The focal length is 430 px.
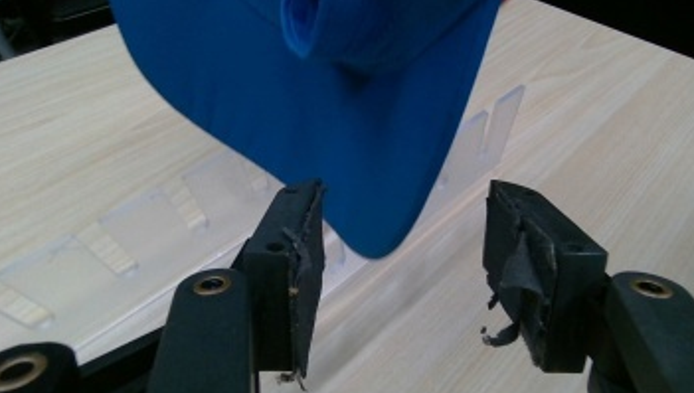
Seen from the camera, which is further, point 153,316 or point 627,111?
point 627,111

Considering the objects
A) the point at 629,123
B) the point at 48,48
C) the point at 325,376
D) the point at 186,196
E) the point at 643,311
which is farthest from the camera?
the point at 48,48

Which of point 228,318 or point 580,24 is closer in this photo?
point 228,318

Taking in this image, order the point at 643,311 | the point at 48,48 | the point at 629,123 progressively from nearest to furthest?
the point at 643,311 < the point at 629,123 < the point at 48,48

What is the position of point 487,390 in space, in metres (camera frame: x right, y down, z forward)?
(0.067, 0.092, 0.200)

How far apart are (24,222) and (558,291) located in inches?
12.25

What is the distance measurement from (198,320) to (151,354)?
0.042 ft

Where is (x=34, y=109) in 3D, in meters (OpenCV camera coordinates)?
(-0.246, -0.069, 0.349)

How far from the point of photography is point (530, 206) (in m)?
0.090

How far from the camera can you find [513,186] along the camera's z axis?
10.1cm

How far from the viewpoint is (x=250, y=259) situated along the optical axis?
7.5cm

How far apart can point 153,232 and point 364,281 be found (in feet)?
0.364

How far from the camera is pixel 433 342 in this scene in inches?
8.52

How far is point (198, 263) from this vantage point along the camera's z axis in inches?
9.54

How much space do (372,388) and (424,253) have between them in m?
0.082

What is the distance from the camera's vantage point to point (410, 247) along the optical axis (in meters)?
0.254

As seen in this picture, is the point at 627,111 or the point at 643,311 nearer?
the point at 643,311

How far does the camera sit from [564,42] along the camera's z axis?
40.7cm

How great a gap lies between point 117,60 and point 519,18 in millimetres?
394

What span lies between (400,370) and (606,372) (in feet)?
0.501

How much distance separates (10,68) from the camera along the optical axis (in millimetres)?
390

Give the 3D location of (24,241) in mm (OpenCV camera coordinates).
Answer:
(-192, 27, 265)

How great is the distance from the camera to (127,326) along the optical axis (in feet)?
0.734
